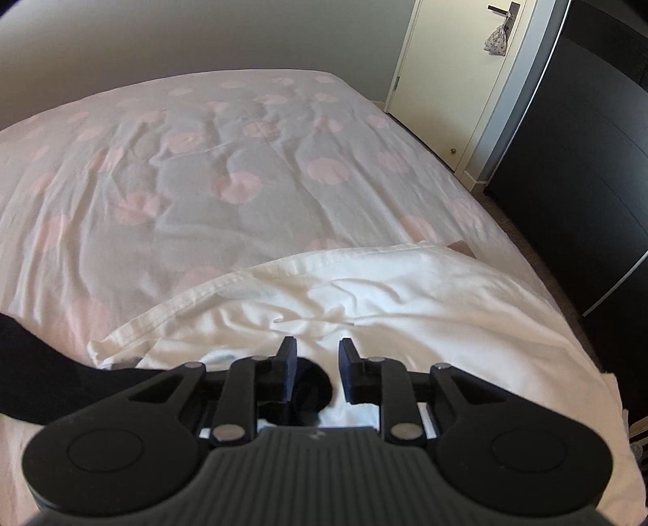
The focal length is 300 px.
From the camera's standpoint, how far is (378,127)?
638 mm

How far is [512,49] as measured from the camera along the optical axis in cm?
90.1

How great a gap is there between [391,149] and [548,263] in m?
1.192

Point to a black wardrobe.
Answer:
(587, 161)

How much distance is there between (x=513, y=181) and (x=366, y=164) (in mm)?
1233

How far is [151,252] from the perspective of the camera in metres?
0.327

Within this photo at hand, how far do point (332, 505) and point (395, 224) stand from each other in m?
0.413

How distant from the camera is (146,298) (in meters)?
0.292

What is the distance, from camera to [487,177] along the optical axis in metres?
1.436

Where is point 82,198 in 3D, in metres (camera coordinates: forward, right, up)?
(0.360, -0.369, 0.119)

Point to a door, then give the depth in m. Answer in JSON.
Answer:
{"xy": [445, 81], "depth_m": 1.377}

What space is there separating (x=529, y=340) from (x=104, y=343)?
1.245 ft

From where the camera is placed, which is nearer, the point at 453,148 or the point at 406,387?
the point at 406,387

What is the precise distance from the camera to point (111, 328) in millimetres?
263

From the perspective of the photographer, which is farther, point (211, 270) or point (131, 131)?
point (131, 131)

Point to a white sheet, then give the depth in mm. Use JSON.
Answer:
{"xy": [405, 307], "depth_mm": 262}

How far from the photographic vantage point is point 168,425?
0.178 ft

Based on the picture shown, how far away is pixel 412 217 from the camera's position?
1.458 ft

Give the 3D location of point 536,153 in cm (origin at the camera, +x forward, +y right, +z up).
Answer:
(109.2, 104.2, 57.8)

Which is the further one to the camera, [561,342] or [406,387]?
[561,342]
